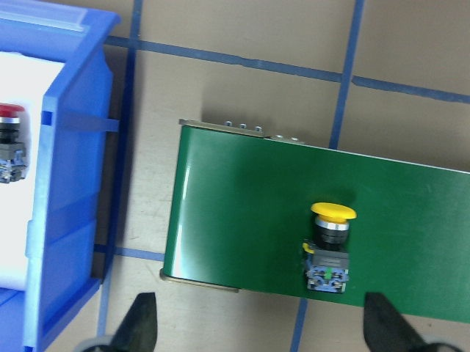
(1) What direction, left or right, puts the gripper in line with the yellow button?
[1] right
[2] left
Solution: 1
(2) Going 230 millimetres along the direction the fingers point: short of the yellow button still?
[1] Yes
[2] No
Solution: 2
